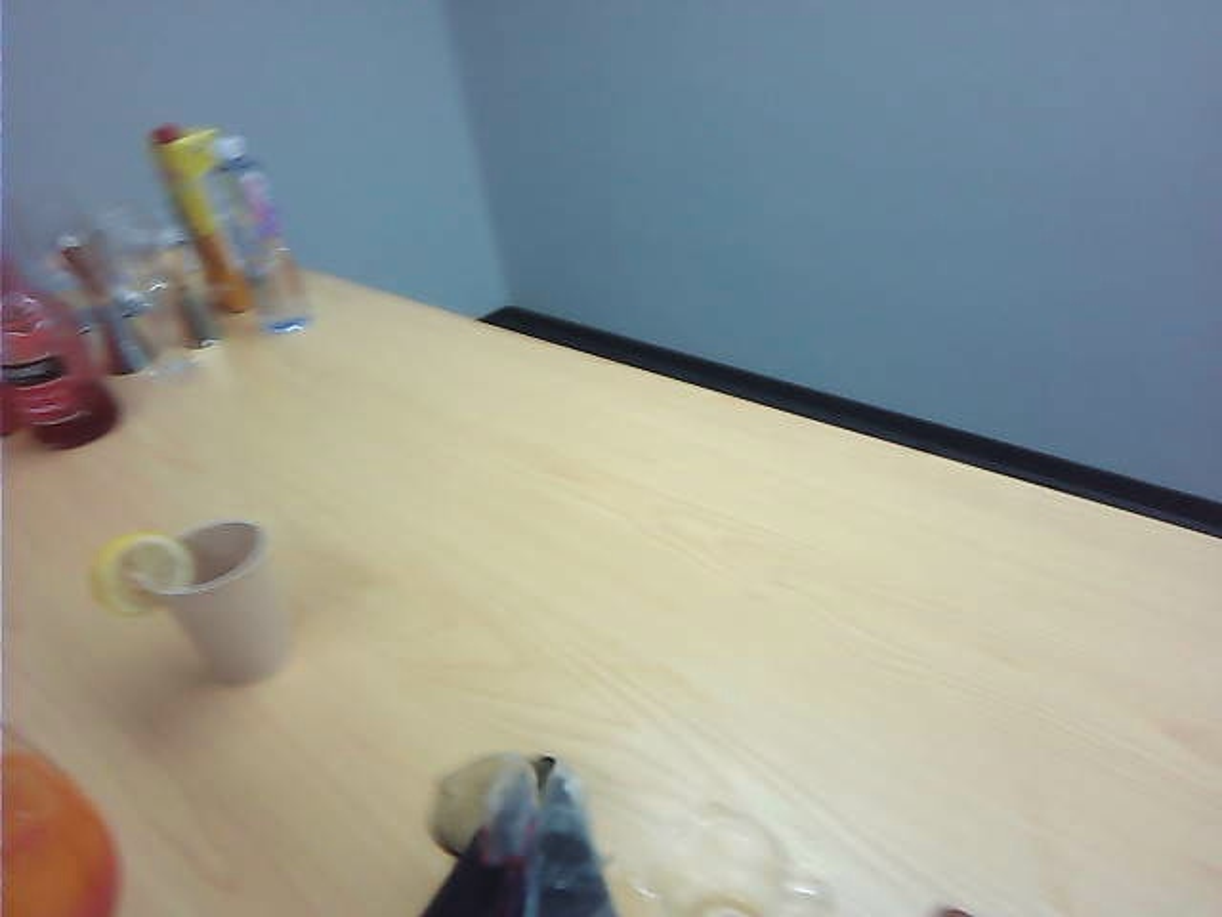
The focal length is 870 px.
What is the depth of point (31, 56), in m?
1.73
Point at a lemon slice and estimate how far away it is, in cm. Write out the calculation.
Location: (138, 564)
Edge pixels: (142, 533), (142, 612)
Apparent span = 612 − 533 = 79 px
Real span ≈ 5.0 cm
Depth = focal length × real span ÷ apparent span = 870 × 5.0 ÷ 79 = 55.1 cm
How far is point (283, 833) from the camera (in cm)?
48.7
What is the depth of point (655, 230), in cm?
224.8
